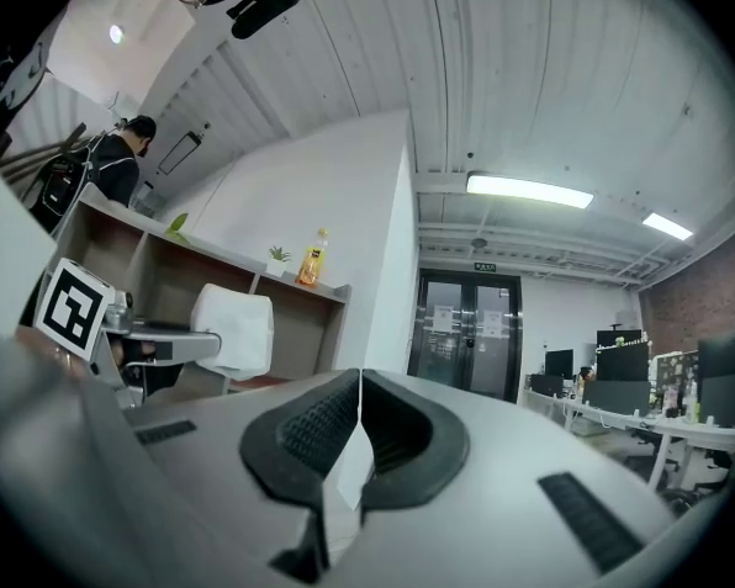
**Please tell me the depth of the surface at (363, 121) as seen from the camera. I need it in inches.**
Looks like 47.3 inches.

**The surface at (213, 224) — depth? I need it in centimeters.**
Its depth is about 129.4 centimeters.

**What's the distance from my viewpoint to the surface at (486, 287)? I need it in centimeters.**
Roughly 297.2 centimeters.

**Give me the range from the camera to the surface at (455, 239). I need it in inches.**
The camera is 104.8 inches from the surface at (455, 239).

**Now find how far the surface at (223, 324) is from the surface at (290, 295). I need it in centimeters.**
That's roughly 41.6 centimeters.

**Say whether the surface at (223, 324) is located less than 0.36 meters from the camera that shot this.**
yes

